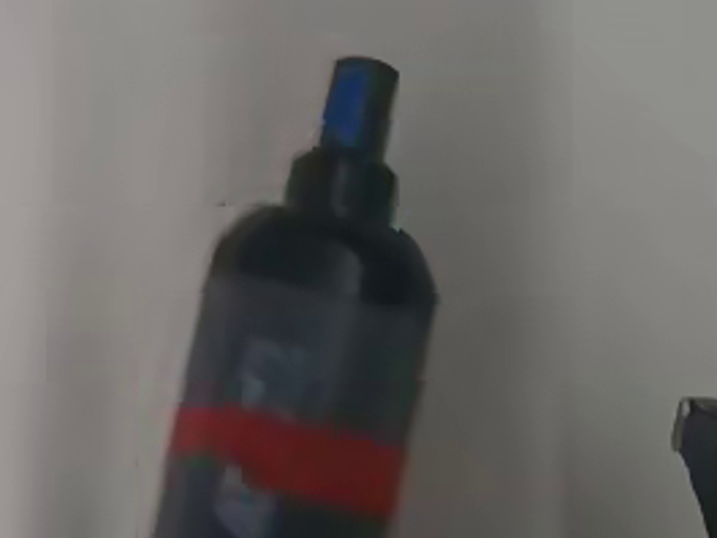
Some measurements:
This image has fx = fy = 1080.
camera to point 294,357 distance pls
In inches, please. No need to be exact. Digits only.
5
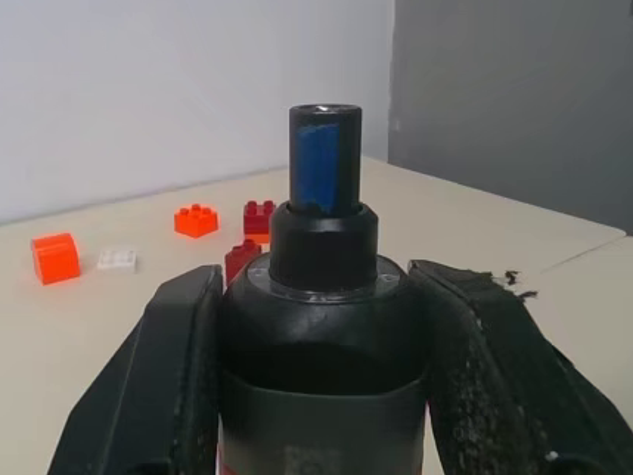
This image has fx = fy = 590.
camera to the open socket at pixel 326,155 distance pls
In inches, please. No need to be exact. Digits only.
3
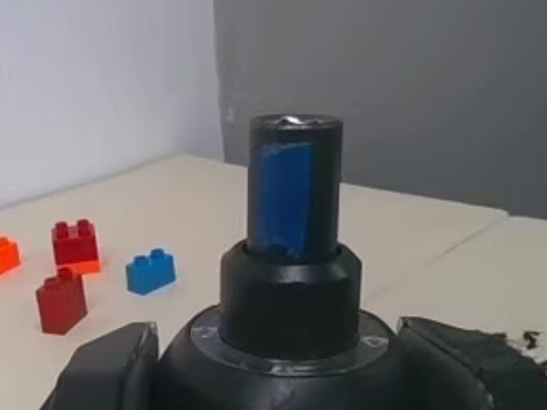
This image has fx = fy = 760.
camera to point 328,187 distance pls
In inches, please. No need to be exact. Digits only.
3
